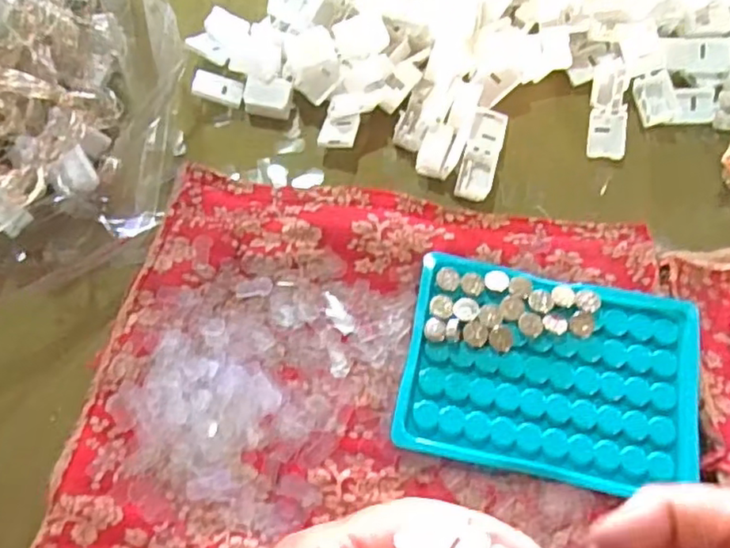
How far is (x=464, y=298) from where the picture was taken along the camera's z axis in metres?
0.292

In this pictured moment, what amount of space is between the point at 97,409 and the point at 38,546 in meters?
0.058

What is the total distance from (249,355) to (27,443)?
0.107 m

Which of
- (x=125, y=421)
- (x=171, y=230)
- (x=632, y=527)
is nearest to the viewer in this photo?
(x=632, y=527)

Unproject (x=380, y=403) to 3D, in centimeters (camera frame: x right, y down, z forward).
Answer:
(0.7, 5.9, 28.0)

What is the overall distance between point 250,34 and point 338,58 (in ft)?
0.183

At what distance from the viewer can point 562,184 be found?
33.5 cm

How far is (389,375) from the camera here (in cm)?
28.5

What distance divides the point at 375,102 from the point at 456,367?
150mm

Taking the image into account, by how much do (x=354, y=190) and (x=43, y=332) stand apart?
167 mm

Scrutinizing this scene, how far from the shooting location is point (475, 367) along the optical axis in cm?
28.5

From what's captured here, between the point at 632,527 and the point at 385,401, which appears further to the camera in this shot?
the point at 385,401

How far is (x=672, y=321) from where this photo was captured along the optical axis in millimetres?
294

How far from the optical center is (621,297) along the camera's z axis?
29.8 cm

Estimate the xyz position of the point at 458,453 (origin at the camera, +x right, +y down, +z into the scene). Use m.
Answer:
(0.041, 0.079, 0.271)

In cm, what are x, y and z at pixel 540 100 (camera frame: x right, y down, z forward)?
(10.1, -10.0, 35.6)

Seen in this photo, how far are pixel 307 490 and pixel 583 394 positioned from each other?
13.1 centimetres

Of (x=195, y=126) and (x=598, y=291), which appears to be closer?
(x=598, y=291)

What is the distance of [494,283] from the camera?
295mm

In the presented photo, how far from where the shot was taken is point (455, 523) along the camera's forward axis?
21.5 cm

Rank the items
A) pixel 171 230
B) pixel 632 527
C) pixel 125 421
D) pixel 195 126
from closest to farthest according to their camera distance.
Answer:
pixel 632 527
pixel 125 421
pixel 171 230
pixel 195 126

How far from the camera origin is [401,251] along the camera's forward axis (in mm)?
303
